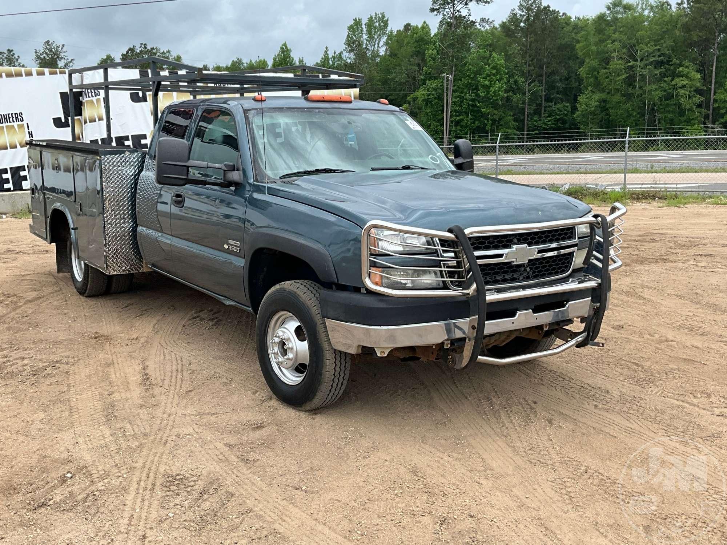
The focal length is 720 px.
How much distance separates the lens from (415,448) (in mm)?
4105

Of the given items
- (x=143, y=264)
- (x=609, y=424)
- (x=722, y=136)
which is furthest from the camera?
(x=722, y=136)

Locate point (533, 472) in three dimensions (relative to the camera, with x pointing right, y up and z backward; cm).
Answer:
(90, -106, -380)

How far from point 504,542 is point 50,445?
2.65 metres

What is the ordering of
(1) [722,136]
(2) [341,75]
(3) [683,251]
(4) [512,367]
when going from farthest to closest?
(1) [722,136] → (3) [683,251] → (2) [341,75] → (4) [512,367]

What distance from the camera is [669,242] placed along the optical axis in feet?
34.7

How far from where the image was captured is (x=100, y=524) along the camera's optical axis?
3.31m

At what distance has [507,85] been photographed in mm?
71125

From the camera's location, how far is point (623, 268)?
348 inches

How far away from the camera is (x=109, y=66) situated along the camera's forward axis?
8180 millimetres

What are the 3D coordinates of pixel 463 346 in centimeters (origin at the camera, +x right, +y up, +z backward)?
(56, -41, -402)

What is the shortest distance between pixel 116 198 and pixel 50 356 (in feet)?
5.16

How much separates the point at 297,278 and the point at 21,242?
8.83 meters

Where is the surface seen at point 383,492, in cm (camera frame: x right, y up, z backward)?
(10, -111, -361)

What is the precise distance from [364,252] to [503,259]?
0.82m

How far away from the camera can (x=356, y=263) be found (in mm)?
3922

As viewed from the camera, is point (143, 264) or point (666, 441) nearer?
point (666, 441)

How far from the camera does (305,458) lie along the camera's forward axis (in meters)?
3.97

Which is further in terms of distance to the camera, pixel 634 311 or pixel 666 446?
pixel 634 311

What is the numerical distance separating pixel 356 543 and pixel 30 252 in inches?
367

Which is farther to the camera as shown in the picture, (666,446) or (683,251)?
(683,251)

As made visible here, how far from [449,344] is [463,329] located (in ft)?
0.49

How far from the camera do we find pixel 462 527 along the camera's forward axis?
3277 mm
